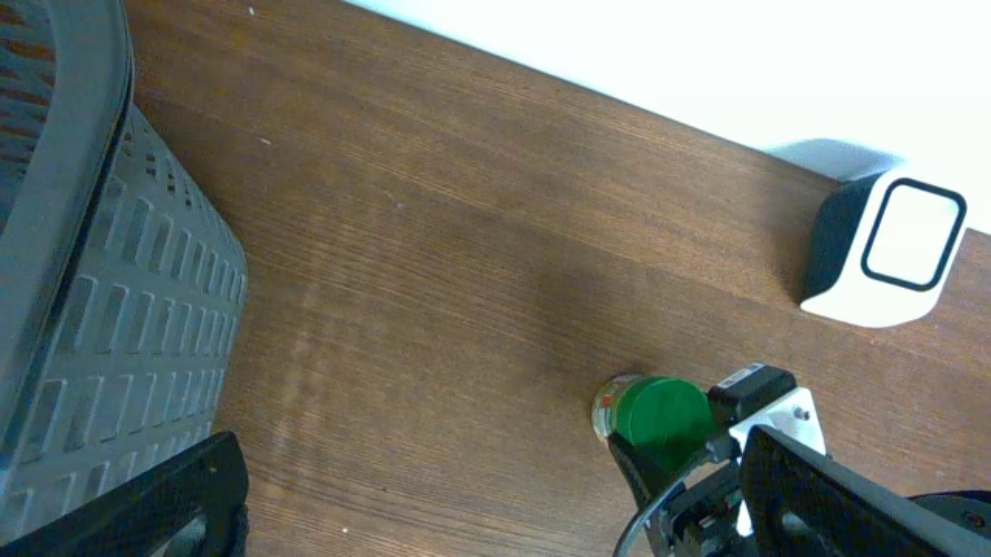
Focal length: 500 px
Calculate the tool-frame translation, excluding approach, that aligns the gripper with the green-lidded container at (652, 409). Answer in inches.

4.3 inches right, then 6.4 inches down.

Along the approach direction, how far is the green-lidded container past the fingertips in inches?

7.9 inches.

